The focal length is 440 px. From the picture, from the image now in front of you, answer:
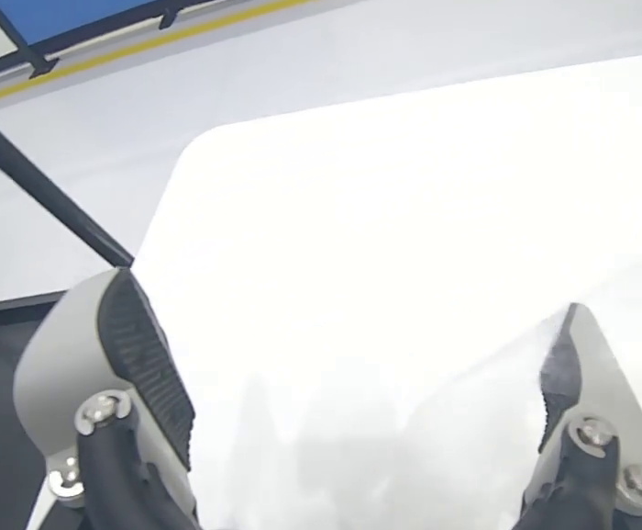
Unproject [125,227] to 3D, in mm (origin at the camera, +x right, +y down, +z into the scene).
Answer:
(-591, -114, 1348)

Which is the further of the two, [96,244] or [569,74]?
[96,244]

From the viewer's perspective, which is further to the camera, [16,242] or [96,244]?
[16,242]

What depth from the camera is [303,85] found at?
1505mm

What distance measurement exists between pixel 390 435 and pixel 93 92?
86.60 inches

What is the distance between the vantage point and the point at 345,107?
31.1cm

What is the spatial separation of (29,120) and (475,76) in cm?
189.5

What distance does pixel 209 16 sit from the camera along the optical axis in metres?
2.050

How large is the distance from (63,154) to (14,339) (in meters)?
1.358

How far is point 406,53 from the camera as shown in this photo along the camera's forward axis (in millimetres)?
1432

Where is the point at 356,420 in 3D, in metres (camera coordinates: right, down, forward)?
(0.016, 0.069, 0.190)

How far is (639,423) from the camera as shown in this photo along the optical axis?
3.25 inches

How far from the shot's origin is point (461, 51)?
53.20 inches

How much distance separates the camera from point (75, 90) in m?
2.022

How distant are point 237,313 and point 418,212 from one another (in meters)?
0.113

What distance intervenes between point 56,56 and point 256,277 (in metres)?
2.629

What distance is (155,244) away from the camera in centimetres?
28.9

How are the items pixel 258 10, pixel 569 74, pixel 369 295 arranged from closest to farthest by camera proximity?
pixel 369 295, pixel 569 74, pixel 258 10

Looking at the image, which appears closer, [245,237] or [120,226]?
[245,237]

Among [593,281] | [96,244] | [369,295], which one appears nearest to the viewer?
[593,281]

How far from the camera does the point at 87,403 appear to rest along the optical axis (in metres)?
0.083

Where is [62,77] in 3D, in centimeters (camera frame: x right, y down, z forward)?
(-124.4, -90.0, 215.3)

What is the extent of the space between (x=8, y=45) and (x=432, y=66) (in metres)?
2.073
